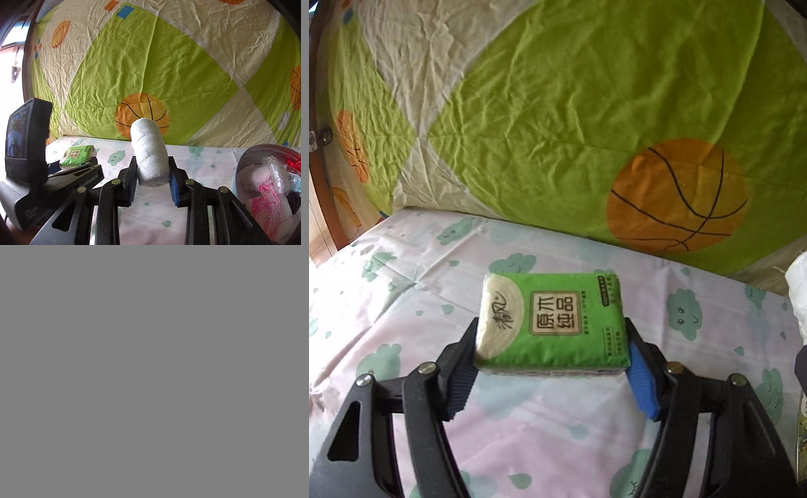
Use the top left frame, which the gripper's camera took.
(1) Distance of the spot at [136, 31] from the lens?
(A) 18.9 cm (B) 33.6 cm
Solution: A
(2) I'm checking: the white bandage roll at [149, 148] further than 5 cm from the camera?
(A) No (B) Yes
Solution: B
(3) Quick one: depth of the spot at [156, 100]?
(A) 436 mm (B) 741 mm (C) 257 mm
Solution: C
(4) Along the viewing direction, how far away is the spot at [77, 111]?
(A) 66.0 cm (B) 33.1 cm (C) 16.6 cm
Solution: B
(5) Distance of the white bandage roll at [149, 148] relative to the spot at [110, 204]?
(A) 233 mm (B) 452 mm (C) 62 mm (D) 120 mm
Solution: C
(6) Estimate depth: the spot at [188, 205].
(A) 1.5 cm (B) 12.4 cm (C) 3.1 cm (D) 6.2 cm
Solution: D
